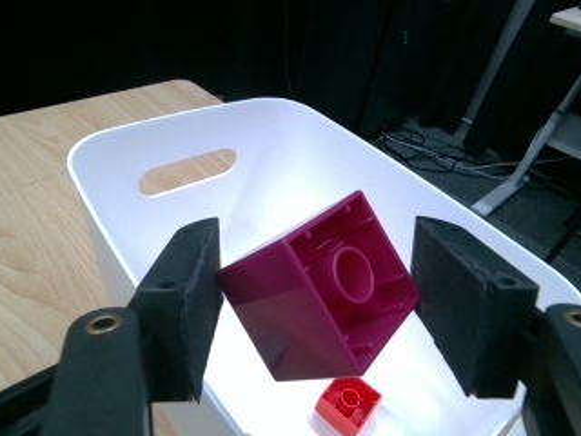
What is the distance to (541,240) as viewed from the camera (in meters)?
1.535

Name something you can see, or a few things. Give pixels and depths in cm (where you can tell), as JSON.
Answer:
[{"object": "small red block", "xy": [351, 402], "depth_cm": 26.7}, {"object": "tilted magenta plastic building block", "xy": [316, 284]}, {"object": "white plastic bin", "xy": [173, 137], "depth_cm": 27.0}]

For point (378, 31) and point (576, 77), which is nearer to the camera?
point (378, 31)

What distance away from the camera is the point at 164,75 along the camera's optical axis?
1.273m

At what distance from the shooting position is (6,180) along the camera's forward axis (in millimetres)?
403

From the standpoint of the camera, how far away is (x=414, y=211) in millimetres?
262

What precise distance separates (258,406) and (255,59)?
1.390m

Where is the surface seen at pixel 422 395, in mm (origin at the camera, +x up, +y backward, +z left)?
(-133, -297, -99)

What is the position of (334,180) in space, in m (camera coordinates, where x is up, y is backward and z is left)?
(0.029, -0.305, -0.034)

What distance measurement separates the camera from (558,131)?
63.18 inches

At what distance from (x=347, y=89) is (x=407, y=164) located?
1.586 feet

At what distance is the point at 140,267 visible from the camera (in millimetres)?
309

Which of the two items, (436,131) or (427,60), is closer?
(427,60)

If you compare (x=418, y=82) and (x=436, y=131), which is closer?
(x=418, y=82)

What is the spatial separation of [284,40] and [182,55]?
1.398ft

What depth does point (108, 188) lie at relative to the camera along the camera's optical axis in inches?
9.99

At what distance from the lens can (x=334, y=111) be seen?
1618mm

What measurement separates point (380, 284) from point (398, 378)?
0.818 feet
